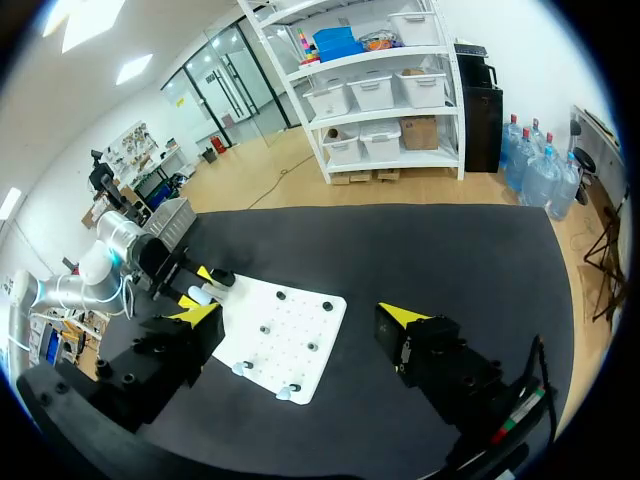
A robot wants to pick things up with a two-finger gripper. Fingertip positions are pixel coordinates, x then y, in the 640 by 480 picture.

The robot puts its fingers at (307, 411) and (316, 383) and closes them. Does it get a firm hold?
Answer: No

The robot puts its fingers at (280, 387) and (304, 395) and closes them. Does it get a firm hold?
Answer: Yes

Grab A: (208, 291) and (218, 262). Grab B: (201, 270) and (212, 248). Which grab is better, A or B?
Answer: A

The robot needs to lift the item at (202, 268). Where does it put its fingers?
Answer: [[208, 288], [217, 265]]

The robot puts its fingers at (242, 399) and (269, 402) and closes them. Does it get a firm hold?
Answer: No

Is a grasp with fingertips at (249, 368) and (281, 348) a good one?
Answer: No

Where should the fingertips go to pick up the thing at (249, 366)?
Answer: [[231, 367], [265, 370]]

